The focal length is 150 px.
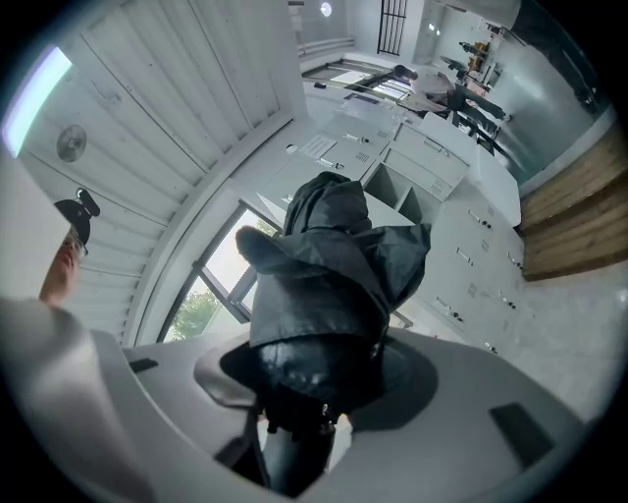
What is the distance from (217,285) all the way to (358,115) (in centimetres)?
202.8

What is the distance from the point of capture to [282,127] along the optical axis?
1.503 meters

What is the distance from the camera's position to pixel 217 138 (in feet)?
3.725

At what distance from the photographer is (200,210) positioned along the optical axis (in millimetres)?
1317

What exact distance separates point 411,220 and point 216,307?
6.797ft

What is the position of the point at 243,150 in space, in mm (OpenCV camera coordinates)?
(-755, -1061, 1328)

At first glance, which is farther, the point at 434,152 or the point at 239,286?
the point at 239,286

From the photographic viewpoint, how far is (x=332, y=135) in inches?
32.14

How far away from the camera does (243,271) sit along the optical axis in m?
1.487

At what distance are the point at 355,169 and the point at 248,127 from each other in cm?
149.6

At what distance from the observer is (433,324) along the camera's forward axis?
0.663 meters

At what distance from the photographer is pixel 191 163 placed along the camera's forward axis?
1.090m

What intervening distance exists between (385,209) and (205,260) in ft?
6.089

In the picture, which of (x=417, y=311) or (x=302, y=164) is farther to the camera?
(x=302, y=164)

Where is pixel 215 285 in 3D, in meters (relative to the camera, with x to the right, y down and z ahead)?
(-1.047, 0.378, 1.377)

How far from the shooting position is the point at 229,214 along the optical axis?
1584 mm

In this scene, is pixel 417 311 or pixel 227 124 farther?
pixel 227 124

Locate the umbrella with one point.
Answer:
(334, 265)
